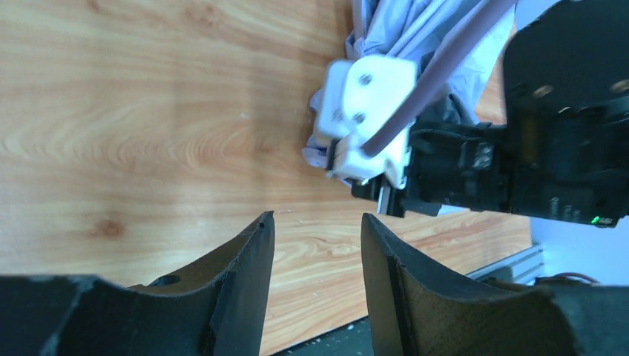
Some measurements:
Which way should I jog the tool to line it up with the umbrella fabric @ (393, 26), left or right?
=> right
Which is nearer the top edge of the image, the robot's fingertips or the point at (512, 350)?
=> the robot's fingertips
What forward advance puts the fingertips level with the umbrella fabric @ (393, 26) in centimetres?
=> 21.3
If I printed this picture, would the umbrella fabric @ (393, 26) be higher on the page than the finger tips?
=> yes
